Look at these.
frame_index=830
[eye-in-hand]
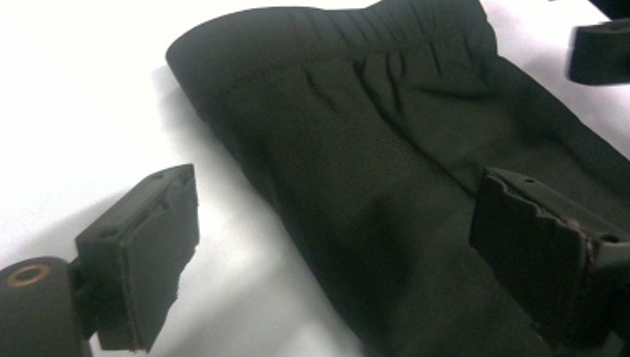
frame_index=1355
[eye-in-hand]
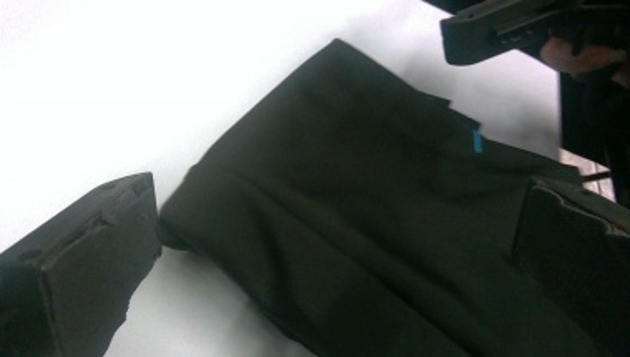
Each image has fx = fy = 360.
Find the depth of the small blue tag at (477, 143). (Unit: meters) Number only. 0.253
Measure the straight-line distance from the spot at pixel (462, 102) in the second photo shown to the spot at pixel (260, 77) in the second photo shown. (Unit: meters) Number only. 0.166
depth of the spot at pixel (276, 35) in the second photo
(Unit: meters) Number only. 0.271
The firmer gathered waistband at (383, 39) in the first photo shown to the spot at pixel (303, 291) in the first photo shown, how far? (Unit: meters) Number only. 0.123
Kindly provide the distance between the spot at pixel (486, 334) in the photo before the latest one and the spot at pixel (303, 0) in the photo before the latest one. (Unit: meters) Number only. 0.170
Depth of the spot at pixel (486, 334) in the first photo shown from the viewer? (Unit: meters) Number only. 0.118
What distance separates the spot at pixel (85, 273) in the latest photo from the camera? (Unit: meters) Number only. 0.060
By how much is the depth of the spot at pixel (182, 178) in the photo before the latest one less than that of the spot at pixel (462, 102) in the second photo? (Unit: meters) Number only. 0.208
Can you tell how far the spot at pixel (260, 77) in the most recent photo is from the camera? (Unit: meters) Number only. 0.237
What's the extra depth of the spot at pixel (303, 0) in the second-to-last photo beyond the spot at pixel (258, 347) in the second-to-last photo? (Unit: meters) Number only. 0.084
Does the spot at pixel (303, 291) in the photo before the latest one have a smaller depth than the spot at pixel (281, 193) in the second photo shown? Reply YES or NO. YES
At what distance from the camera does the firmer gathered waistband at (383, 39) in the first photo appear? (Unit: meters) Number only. 0.173
